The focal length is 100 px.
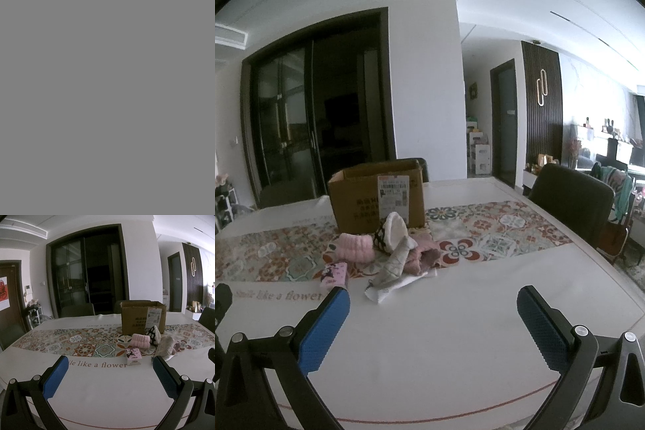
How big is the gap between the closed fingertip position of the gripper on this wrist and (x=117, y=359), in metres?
0.254

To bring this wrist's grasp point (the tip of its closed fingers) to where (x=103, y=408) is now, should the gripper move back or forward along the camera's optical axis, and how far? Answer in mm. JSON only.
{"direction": "forward", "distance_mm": 56}

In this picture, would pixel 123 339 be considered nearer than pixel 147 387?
No

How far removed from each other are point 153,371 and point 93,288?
70.36 inches

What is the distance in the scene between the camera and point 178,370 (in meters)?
0.250

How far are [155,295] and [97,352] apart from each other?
5.117ft

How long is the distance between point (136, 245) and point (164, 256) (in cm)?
259.6

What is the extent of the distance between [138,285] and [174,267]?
2.442 metres

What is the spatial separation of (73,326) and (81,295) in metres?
1.275

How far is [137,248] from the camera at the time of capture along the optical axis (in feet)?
4.321

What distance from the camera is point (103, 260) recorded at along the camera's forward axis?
1633mm

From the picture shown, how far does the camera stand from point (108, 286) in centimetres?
179.7

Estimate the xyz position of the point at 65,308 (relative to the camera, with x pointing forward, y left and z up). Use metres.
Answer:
(1.035, 0.460, 0.157)

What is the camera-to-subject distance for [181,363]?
275 millimetres

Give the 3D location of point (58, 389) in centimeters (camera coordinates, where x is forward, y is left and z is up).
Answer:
(23.9, 15.8, -20.7)

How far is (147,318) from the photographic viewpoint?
481 mm

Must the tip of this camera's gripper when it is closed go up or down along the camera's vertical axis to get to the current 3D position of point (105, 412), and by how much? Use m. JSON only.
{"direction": "down", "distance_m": 0.175}

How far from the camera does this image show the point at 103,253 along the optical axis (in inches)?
62.27

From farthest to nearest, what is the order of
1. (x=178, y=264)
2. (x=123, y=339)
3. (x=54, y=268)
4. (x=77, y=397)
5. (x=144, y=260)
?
(x=178, y=264), (x=54, y=268), (x=144, y=260), (x=123, y=339), (x=77, y=397)

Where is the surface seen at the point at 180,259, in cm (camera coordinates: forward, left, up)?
(193.3, -208.6, 187.7)

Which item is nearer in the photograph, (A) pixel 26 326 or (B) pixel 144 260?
(B) pixel 144 260

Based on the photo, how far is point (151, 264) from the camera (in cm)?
138.7

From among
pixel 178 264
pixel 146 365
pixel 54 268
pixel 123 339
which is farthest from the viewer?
pixel 178 264

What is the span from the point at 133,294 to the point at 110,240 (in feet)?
3.873

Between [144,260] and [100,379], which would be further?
[144,260]

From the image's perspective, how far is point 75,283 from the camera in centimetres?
180.6

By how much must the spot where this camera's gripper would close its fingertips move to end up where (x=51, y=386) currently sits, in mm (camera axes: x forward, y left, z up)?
(-65, 51, -11)
